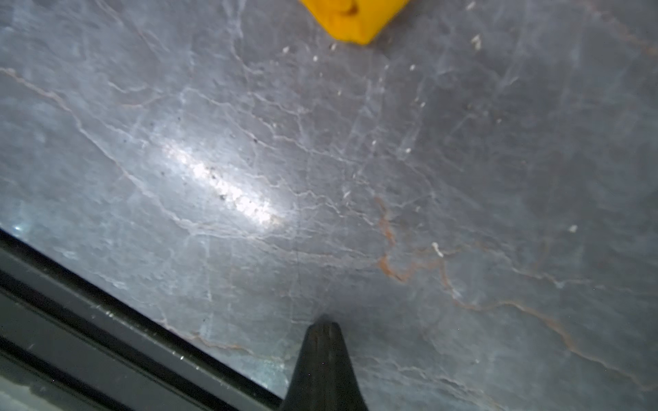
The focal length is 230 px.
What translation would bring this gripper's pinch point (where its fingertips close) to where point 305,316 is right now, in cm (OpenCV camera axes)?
(-0.8, -0.7, 0.0)

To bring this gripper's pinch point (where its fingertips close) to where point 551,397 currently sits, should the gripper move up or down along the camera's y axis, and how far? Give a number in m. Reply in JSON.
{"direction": "down", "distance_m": 0.029}

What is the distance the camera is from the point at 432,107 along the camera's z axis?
7.7 cm

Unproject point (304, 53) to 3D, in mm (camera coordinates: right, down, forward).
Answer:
(-6, -46, 74)

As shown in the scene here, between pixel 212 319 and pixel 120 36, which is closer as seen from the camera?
pixel 120 36

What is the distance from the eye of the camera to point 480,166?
81mm

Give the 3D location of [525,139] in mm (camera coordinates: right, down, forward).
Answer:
(70, -21, 79)

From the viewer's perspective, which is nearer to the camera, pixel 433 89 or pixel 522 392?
pixel 433 89

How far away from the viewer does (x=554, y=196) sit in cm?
8.3

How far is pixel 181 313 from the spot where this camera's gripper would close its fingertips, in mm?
60

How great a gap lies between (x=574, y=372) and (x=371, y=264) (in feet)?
0.33

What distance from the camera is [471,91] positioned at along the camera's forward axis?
76 millimetres

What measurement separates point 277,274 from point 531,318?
0.10 m

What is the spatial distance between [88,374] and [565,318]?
205mm

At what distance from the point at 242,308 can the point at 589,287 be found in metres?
0.14

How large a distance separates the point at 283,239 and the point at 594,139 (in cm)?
11.3

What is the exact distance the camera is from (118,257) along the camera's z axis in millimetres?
92

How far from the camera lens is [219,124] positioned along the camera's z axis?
0.08m

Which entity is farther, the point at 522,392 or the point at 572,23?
the point at 522,392

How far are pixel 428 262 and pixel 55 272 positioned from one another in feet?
0.49

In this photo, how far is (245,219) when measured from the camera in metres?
0.09

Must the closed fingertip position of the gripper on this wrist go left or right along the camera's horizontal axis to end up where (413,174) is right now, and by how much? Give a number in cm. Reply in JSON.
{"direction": "right", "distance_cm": 3.2}

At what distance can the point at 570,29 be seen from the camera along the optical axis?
7.2 centimetres

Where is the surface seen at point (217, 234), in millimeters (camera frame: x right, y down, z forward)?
(-40, 11, 89)

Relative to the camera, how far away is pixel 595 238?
0.281 feet
